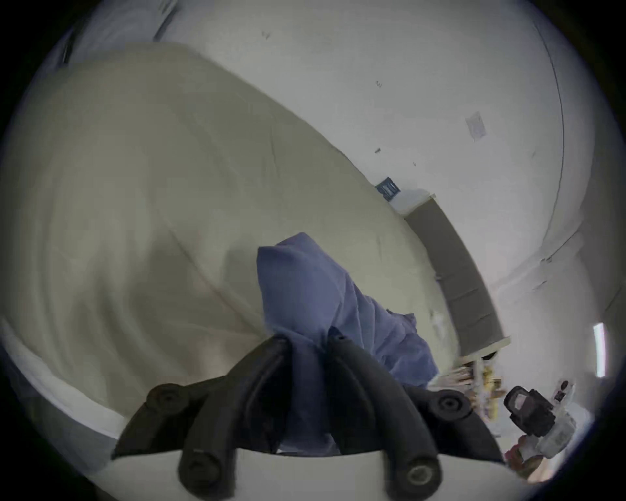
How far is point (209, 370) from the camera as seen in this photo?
0.430ft

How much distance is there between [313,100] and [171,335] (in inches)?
45.76

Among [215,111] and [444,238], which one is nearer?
[215,111]

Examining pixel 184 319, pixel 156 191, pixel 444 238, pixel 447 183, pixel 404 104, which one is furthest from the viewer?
pixel 447 183

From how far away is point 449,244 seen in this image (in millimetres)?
1024

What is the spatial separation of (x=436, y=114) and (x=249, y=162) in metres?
1.303

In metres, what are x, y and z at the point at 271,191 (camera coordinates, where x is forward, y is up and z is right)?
(0.329, 0.112, -0.078)

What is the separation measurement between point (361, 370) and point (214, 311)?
158mm

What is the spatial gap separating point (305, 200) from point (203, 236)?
10.09 inches

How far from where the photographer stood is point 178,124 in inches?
9.00

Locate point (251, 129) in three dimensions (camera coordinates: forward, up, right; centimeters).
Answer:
(40.7, 32.4, -16.5)

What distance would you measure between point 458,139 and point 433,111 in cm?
33.8

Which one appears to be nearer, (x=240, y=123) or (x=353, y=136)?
(x=240, y=123)

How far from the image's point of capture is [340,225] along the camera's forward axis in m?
0.461

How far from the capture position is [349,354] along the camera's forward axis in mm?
74

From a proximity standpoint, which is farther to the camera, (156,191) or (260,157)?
(260,157)

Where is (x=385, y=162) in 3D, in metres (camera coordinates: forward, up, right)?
(1.146, 0.629, 0.513)

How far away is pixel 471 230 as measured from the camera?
5.512ft

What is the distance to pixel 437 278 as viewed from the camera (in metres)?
0.983

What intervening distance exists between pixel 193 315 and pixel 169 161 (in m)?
0.218

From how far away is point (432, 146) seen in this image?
1.017 m

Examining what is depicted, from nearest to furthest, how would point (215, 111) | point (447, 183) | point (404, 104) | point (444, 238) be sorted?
point (215, 111)
point (404, 104)
point (444, 238)
point (447, 183)

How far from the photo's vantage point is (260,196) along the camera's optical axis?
30.0 cm
